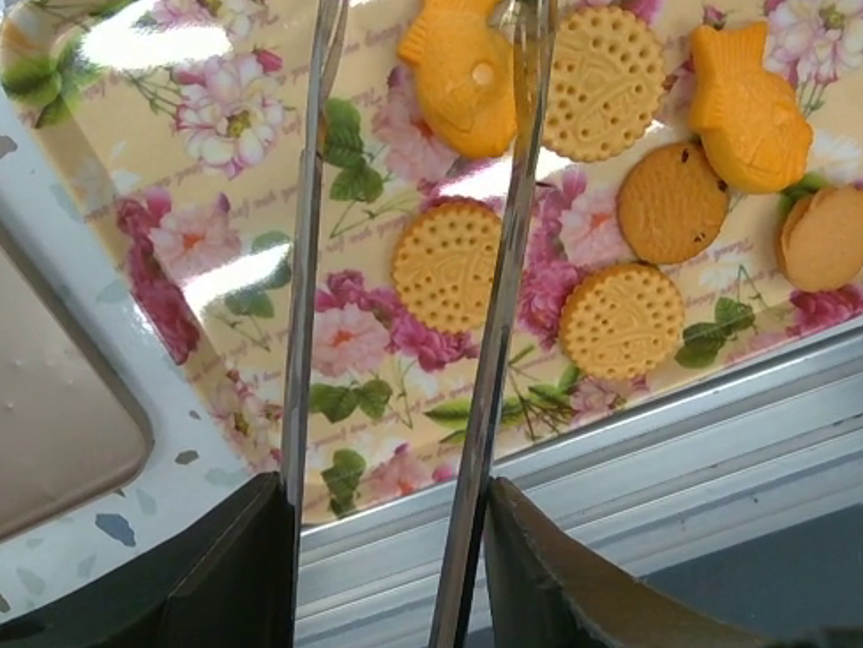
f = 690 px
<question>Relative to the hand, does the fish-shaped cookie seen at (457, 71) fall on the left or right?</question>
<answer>right</answer>
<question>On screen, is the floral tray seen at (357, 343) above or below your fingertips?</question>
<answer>above</answer>
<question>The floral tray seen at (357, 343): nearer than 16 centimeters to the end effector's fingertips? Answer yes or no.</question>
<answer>yes</answer>
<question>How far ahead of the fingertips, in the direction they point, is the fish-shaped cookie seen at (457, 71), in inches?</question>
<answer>5.3 inches</answer>
